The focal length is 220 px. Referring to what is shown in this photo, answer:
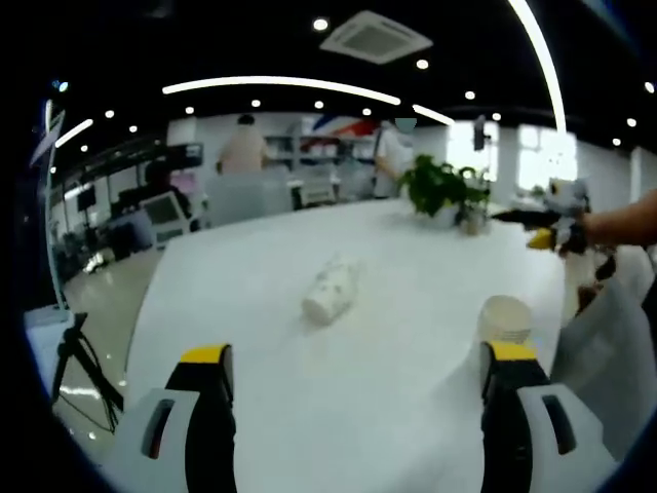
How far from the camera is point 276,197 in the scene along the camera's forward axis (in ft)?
3.65

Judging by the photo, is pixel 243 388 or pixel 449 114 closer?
pixel 243 388

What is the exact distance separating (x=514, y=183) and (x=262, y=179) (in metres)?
5.38

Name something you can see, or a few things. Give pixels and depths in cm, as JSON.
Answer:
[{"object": "single paper cup", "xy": [504, 318], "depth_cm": 19.1}, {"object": "potted plant", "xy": [443, 188], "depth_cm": 76.5}]

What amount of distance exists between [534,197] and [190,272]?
4.90m

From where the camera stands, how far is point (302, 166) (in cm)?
508.5

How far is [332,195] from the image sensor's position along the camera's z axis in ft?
10.27

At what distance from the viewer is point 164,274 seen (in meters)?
0.48

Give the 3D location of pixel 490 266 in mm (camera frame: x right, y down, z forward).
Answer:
(404, 39, 542)

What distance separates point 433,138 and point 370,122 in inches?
76.37

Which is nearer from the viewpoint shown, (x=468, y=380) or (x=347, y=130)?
(x=468, y=380)

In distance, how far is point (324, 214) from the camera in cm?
110.3

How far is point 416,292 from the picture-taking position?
1.442 ft

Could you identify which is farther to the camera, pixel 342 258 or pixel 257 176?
pixel 257 176

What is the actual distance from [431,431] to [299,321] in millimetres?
268

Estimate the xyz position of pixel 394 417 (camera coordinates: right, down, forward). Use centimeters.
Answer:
(5.0, 18.6, 19.3)

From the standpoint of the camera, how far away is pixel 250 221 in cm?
100.1

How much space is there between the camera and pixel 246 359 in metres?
0.27
